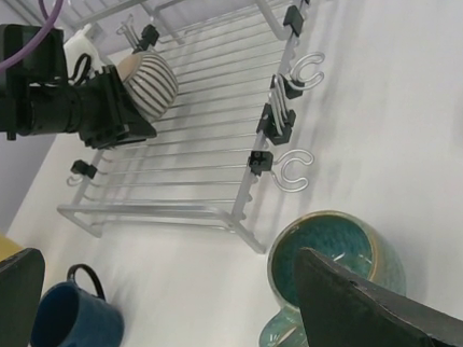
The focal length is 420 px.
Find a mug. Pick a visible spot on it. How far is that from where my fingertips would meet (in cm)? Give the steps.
Where the fingertips would meet: at (167, 256), depth: about 14.9 cm
Mug: at (148, 77), depth: about 57.0 cm
Forward = object depth - fingertip depth = 57.0 - 14.9 = 42.1 cm
Right of the fingertips: about -3.6 cm
Down from the fingertips: about -18.4 cm
Total distance = sqrt(forward^2 + right^2 + down^2) = sqrt(42.1^2 + (-3.6)^2 + (-18.4)^2) = 46.1 cm
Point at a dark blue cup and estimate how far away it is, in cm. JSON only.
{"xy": [78, 329], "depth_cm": 47.9}
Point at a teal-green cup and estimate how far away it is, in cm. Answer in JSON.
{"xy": [334, 233], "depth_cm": 37.1}
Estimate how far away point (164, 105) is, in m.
0.596
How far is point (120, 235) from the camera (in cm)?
64.7
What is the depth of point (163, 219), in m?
0.609
